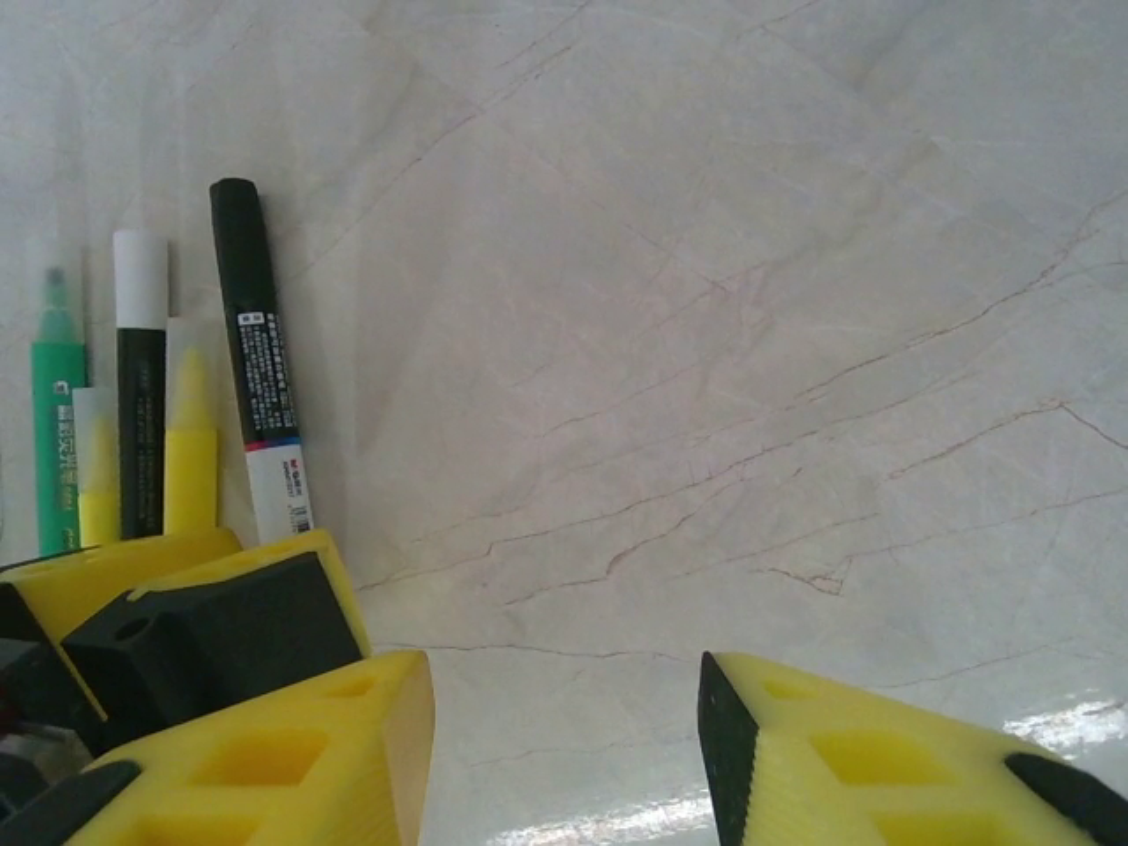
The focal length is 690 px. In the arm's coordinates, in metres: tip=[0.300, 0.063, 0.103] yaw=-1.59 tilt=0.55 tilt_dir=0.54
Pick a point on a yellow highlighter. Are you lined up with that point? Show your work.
Yellow highlighter: pixel (189, 430)
Going straight down, the gripper lands at: (674, 559)
Error right in the image ≈ -0.153 m
Error up in the image ≈ 0.035 m
Image right, in the arm's axes = (cos(yaw), sin(yaw)) = (cos(-1.59), sin(-1.59)) = (-0.019, -1.000)
Image up, in the arm's axes = (-sin(yaw), cos(yaw)) = (1.000, -0.019)
Move = error right × image right + error up × image up = -0.153 × (-0.019, -1.000) + 0.035 × (1.000, -0.019) = (0.038, 0.152) m
Target = tip + move = (0.300, 0.063) + (0.038, 0.152) = (0.338, 0.215) m
Length of the move = √(0.038² + 0.152²) = 0.157 m
Lined up (within 0.02 m)? 0.157 ≥ 0.02, so no
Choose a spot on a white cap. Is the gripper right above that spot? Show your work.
White cap: pixel (138, 251)
Going straight down, the gripper lands at: (674, 559)
Error right in the image ≈ -0.171 m
Error up in the image ≈ 0.094 m
Image right, in the arm's axes = (cos(yaw), sin(yaw)) = (cos(-1.59), sin(-1.59)) = (-0.019, -1.000)
Image up, in the arm's axes = (-sin(yaw), cos(yaw)) = (1.000, -0.019)
Move = error right × image right + error up × image up = -0.171 × (-0.019, -1.000) + 0.094 × (1.000, -0.019) = (0.097, 0.169) m
Target = tip + move = (0.300, 0.063) + (0.097, 0.169) = (0.397, 0.232) m
Length of the move = √(0.097² + 0.169²) = 0.195 m
Lined up (within 0.02 m)? 0.195 ≥ 0.02, so no
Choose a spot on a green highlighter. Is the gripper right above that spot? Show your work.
Green highlighter: pixel (57, 348)
Going straight down, the gripper lands at: (674, 559)
Error right in the image ≈ -0.207 m
Error up in the image ≈ 0.064 m
Image right, in the arm's axes = (cos(yaw), sin(yaw)) = (cos(-1.59), sin(-1.59)) = (-0.019, -1.000)
Image up, in the arm's axes = (-sin(yaw), cos(yaw)) = (1.000, -0.019)
Move = error right × image right + error up × image up = -0.207 × (-0.019, -1.000) + 0.064 × (1.000, -0.019) = (0.068, 0.206) m
Target = tip + move = (0.300, 0.063) + (0.068, 0.206) = (0.368, 0.269) m
Length of the move = √(0.068² + 0.206²) = 0.217 m
Lined up (within 0.02 m)? 0.217 ≥ 0.02, so no
